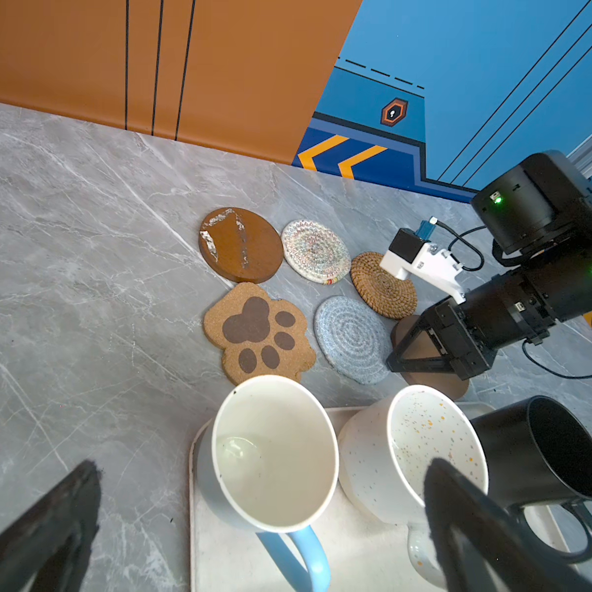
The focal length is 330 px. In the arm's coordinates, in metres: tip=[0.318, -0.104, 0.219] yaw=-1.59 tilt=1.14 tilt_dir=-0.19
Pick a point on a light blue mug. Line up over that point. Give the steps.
Light blue mug: pixel (274, 457)
Spot straight below the gripper: (167, 531)
Offset right in the image ≈ 0.075 m
Offset up in the image ≈ 0.046 m
Image right, in the arm's axes = (cos(yaw), sin(yaw)) = (cos(-1.59), sin(-1.59)) = (-0.019, -1.000)
Image up, in the arm's axes = (-sin(yaw), cos(yaw)) = (1.000, -0.019)
Move = offset right × image right + offset up × image up = 0.075 × (-0.019, -1.000) + 0.046 × (1.000, -0.019) = (0.045, -0.076) m
New position = tip + move = (0.318, -0.104) + (0.045, -0.076) = (0.363, -0.180) m
Length of the move = √(0.045² + (-0.076)²) = 0.088 m
Already lined up (within 0.02 m)? 0.088 ≥ 0.02, so no
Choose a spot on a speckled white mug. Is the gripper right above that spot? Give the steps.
Speckled white mug: pixel (407, 450)
Spot straight below the gripper: (167, 531)
Offset right in the image ≈ 0.220 m
Offset up in the image ≈ 0.061 m
Image right, in the arm's axes = (cos(yaw), sin(yaw)) = (cos(-1.59), sin(-1.59)) = (-0.019, -1.000)
Image up, in the arm's axes = (-sin(yaw), cos(yaw)) = (1.000, -0.019)
Move = offset right × image right + offset up × image up = 0.220 × (-0.019, -1.000) + 0.061 × (1.000, -0.019) = (0.057, -0.221) m
New position = tip + move = (0.318, -0.104) + (0.057, -0.221) = (0.375, -0.325) m
Length of the move = √(0.057² + (-0.221)²) = 0.228 m
Lined up (within 0.02 m)? 0.228 ≥ 0.02, so no
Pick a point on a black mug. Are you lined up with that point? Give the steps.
Black mug: pixel (540, 457)
Spot straight below the gripper: (167, 531)
Offset right in the image ≈ 0.286 m
Offset up in the image ≈ 0.044 m
Image right, in the arm's axes = (cos(yaw), sin(yaw)) = (cos(-1.59), sin(-1.59)) = (-0.019, -1.000)
Image up, in the arm's axes = (-sin(yaw), cos(yaw)) = (1.000, -0.019)
Move = offset right × image right + offset up × image up = 0.286 × (-0.019, -1.000) + 0.044 × (1.000, -0.019) = (0.039, -0.287) m
New position = tip + move = (0.318, -0.104) + (0.039, -0.287) = (0.357, -0.391) m
Length of the move = √(0.039² + (-0.287)²) = 0.290 m
Lined up (within 0.02 m)? 0.290 ≥ 0.02, so no
